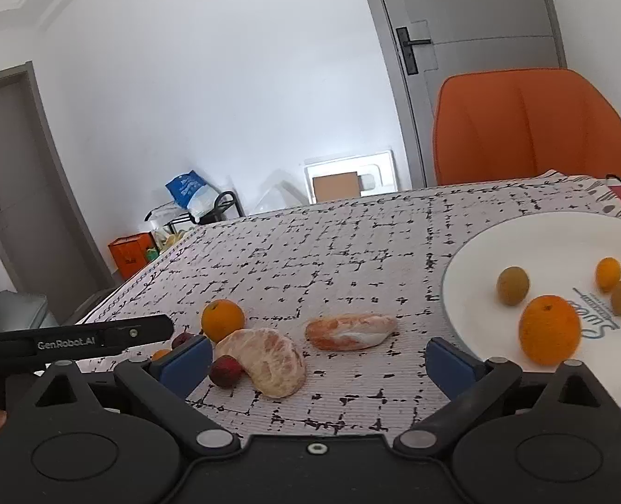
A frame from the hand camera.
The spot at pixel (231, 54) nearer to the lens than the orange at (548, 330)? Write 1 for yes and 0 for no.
0
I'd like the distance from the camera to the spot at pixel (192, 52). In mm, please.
~1615 mm
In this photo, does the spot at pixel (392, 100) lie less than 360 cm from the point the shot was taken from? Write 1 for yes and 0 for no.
1
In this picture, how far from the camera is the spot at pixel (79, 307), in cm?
~223.4 cm
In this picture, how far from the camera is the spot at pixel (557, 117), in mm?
~555 mm
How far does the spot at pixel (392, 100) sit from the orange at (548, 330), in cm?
~154.0 cm
